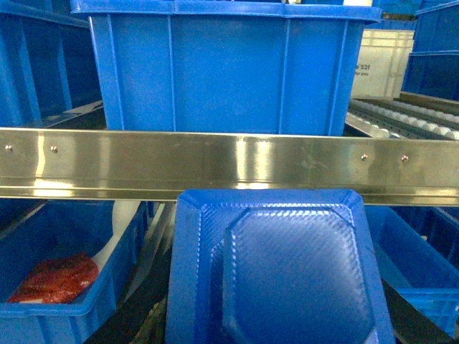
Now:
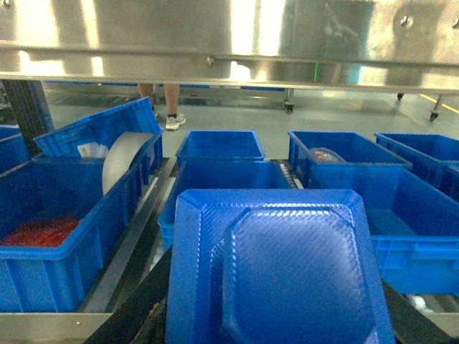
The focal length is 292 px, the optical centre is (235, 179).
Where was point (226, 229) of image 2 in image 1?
moved
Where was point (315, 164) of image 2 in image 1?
hidden
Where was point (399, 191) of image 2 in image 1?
[386, 228]
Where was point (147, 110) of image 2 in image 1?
hidden
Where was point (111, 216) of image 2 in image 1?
[122, 260]
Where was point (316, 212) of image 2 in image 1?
moved
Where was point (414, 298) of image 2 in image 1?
hidden
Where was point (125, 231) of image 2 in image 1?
[133, 270]
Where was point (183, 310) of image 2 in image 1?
on the gripper
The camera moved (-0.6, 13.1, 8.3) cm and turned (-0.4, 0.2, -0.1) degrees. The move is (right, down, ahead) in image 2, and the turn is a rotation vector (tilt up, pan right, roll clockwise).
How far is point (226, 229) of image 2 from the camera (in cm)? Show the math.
In image 1: it moved, so can't triangulate
Depth by eye ≈ 6.4 cm
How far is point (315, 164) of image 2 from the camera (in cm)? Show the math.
In image 1: hidden, so can't triangulate
Depth by eye ≈ 100.5 cm
